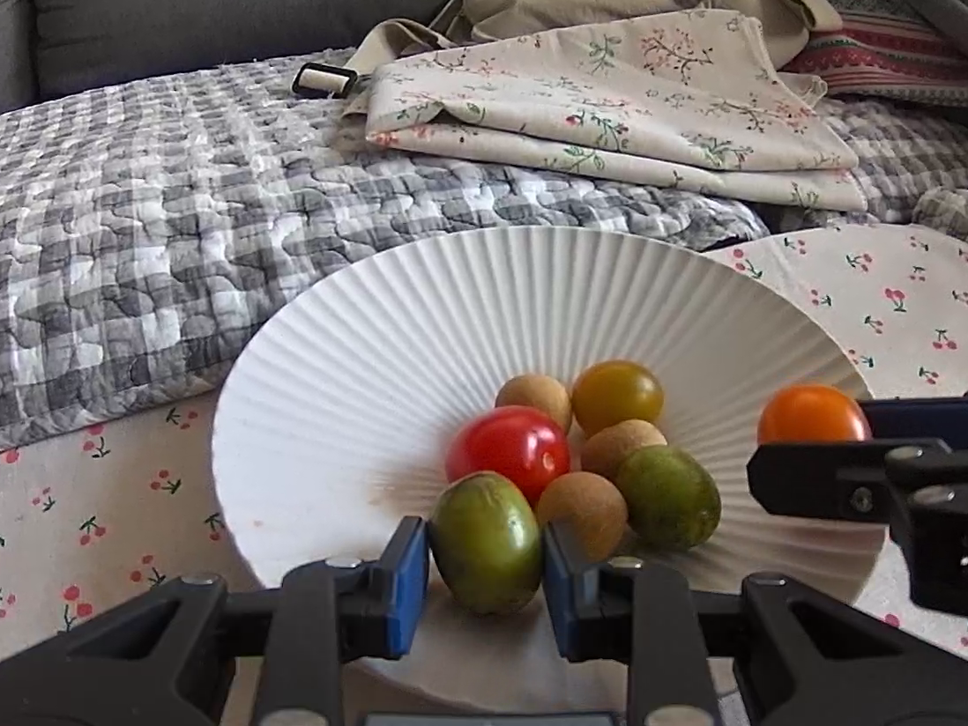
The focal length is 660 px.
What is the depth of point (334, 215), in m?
0.29
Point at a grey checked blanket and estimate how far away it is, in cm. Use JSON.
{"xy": [46, 270], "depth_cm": 24.4}
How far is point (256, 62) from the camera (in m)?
0.61
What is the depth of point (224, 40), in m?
0.60
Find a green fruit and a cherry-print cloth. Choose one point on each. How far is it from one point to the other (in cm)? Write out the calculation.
Green fruit: at (487, 551), depth ≈ 13.9 cm
Cherry-print cloth: at (952, 329), depth ≈ 28.0 cm
Offset in the image plane ≈ 25.2 cm
Depth offset = 28.0 - 13.9 = 14.1 cm
Total distance = sqrt(offset in the image plane^2 + depth offset^2) = sqrt(25.2^2 + 14.1^2) = 28.9 cm
